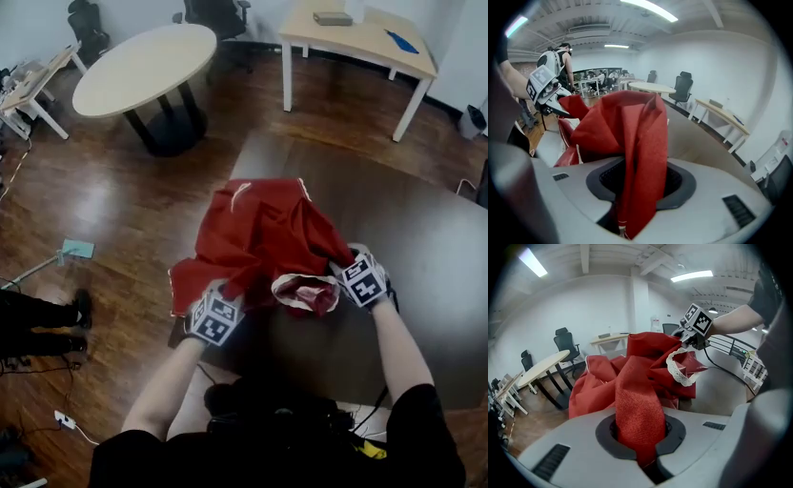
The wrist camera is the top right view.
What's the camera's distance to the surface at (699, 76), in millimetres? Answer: 1444 millimetres
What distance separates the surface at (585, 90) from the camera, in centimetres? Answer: 335.9 centimetres
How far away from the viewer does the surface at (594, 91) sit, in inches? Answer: 123.1 inches
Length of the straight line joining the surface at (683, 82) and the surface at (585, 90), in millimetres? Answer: 4729 millimetres
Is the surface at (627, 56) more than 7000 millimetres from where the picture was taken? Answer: no
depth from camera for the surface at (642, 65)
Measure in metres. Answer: 3.552 metres
